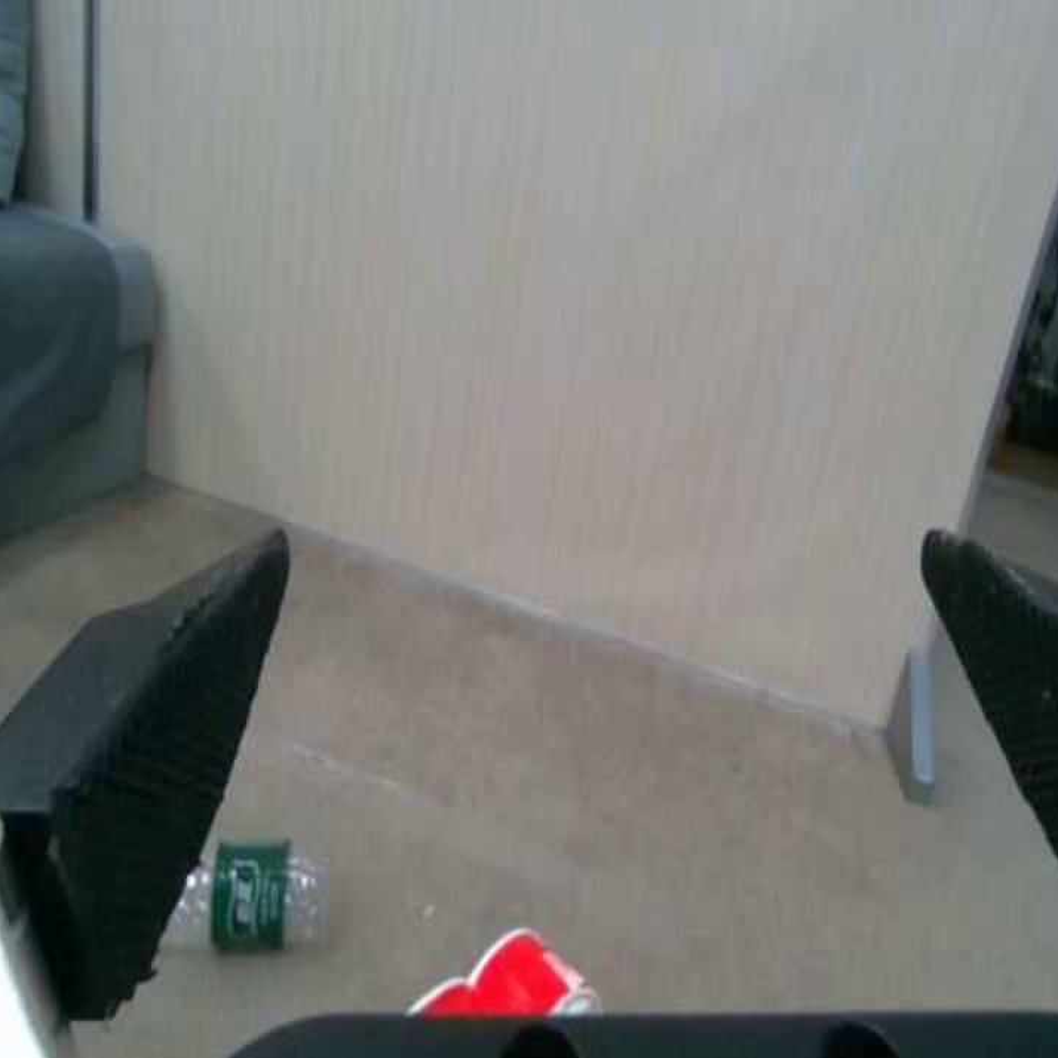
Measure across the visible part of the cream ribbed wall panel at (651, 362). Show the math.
True size ≈ 125.9 cm
Opposite edges: (163, 362), (1005, 362)
Size in pixels = 1005 − 163 = 842 px
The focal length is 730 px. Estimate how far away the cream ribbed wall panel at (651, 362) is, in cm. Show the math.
Depth = focal length × true size ÷ size in pixels = 730 × 125.9 ÷ 842 = 109.2 cm
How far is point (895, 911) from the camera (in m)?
0.779
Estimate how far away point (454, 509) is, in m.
1.163
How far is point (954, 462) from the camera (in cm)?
100.4
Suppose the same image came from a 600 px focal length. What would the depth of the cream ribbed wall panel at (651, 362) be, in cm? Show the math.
Depth = focal length × true size ÷ size in pixels = 600 × 125.9 ÷ 842 = 89.7 cm
